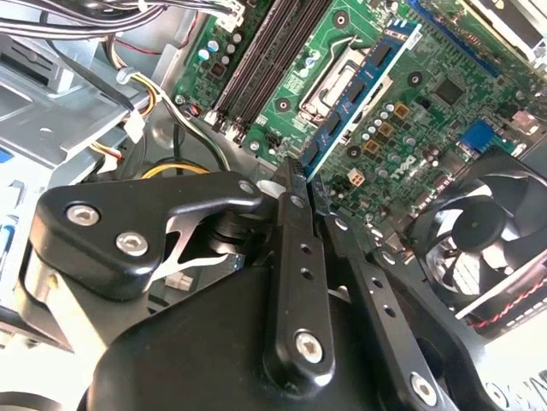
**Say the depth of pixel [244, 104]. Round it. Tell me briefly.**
The distance from the camera to pixel [244, 104] is 28 centimetres.

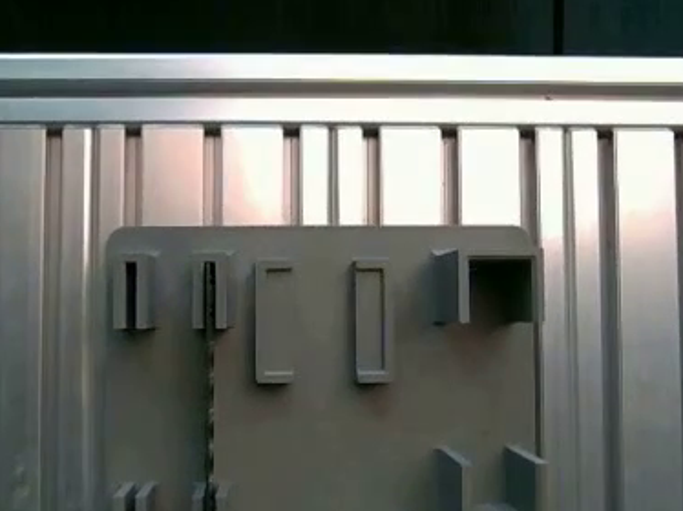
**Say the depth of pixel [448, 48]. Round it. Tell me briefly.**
The distance from the camera to pixel [448, 48] is 123 centimetres.

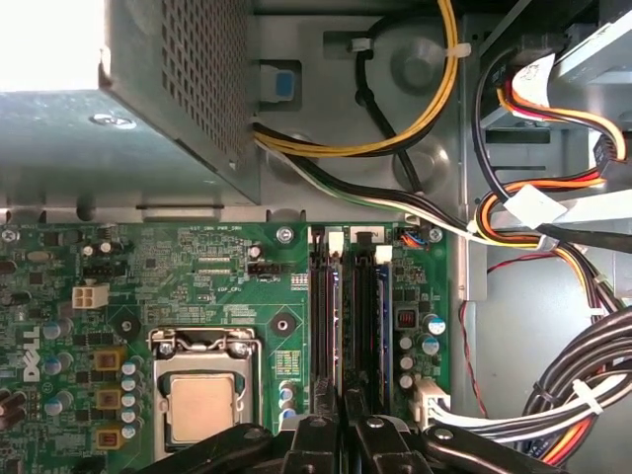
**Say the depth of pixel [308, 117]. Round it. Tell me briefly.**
The distance from the camera to pixel [308, 117] is 20 centimetres.

